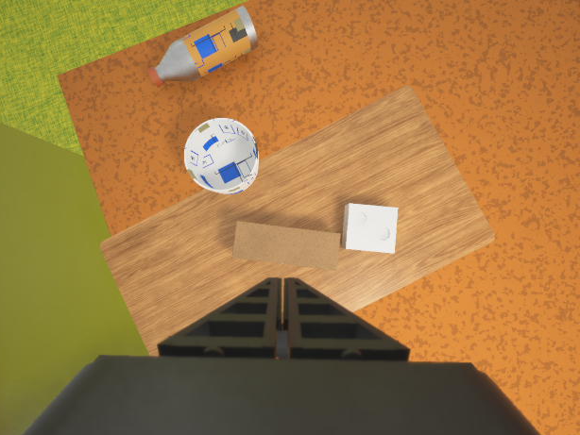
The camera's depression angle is 85 deg.
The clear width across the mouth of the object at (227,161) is 11.6 cm.
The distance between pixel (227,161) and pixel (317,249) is 23.4 cm.
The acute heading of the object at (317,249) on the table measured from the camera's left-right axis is 7 deg.
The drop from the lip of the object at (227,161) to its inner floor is 6.1 cm.
